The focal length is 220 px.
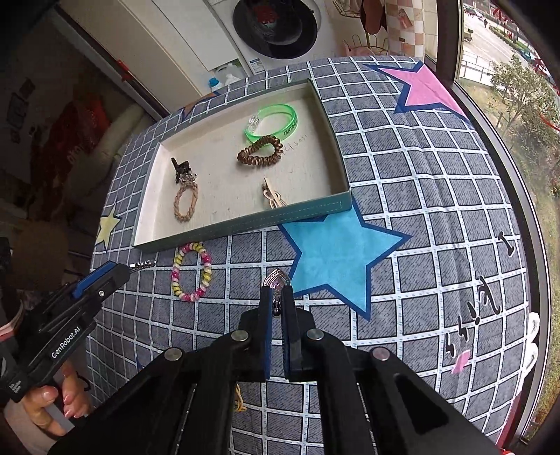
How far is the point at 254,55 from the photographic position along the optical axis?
0.97 meters

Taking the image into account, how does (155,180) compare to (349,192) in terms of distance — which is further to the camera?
(155,180)

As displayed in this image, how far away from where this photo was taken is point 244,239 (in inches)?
9.38

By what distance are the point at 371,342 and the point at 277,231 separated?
14.5 cm

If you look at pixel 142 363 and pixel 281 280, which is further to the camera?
pixel 142 363

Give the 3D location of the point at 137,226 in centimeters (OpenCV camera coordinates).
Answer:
(-20.3, -1.8, 27.4)

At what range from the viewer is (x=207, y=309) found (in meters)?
0.23

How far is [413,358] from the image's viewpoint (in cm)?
14.0

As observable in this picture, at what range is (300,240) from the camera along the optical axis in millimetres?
215

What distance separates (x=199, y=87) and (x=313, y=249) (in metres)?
1.27

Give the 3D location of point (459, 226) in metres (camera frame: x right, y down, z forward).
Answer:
(0.186, -0.012, 0.157)

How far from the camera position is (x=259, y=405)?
0.566 feet

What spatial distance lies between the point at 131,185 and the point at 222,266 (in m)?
0.33

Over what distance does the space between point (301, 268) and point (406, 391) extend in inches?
6.37

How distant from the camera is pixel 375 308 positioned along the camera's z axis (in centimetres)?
16.9

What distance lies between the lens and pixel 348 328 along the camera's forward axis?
173mm

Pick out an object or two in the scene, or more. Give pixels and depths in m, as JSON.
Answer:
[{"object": "silver pendant brooch", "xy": [276, 280], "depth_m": 0.144}, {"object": "blue star", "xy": [335, 252], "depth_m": 0.198}, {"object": "pink star", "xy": [420, 87], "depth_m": 0.219}, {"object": "tray", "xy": [244, 224], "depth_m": 0.218}]

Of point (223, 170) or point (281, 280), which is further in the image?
point (223, 170)
